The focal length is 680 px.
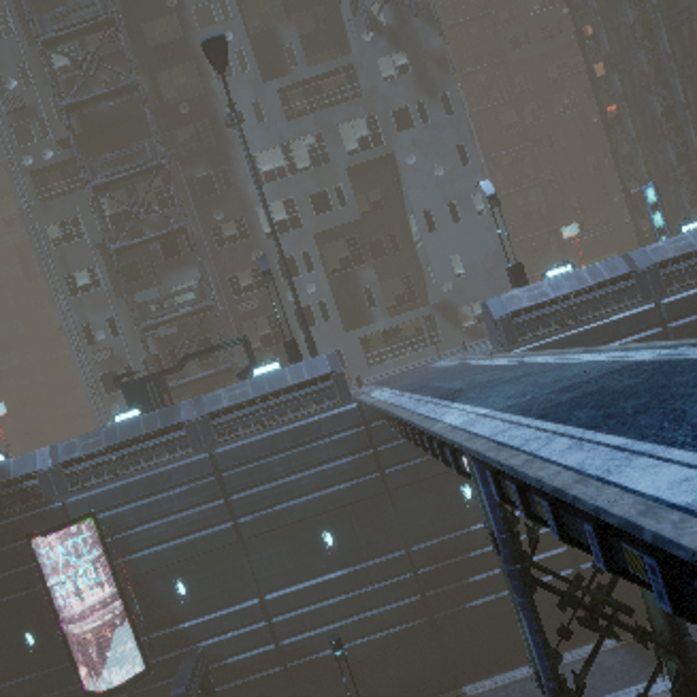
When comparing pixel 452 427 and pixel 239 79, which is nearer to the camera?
pixel 452 427

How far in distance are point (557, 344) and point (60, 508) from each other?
20.0 metres

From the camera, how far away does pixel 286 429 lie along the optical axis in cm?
2574

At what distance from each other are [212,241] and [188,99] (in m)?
8.18

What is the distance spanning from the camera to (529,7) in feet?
217

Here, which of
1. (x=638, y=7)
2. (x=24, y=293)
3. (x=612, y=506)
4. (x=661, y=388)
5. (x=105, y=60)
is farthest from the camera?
(x=24, y=293)

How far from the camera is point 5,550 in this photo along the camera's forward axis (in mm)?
24758

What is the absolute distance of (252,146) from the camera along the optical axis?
40324mm

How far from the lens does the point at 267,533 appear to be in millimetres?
25738

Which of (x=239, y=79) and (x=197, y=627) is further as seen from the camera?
(x=239, y=79)

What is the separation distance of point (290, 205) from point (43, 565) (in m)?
24.2

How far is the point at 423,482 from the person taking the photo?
86.2 ft

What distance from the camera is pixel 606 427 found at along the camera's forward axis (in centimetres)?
786

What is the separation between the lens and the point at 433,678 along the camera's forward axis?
2602 cm

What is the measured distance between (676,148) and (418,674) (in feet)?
119

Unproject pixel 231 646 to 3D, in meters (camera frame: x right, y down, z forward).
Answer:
(-4.57, 11.62, 25.27)

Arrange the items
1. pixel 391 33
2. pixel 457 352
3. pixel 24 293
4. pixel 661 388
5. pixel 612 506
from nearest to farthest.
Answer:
pixel 612 506 → pixel 661 388 → pixel 457 352 → pixel 391 33 → pixel 24 293

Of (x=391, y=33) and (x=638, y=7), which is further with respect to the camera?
(x=638, y=7)

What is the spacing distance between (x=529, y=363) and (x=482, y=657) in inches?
568

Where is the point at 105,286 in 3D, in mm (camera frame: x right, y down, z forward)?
(-14065, -3421, 38998)

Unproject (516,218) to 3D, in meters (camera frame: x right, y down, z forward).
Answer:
(15.71, -11.94, 66.89)

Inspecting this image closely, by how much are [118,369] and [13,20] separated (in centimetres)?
2056

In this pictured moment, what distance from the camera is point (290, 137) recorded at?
40496 millimetres
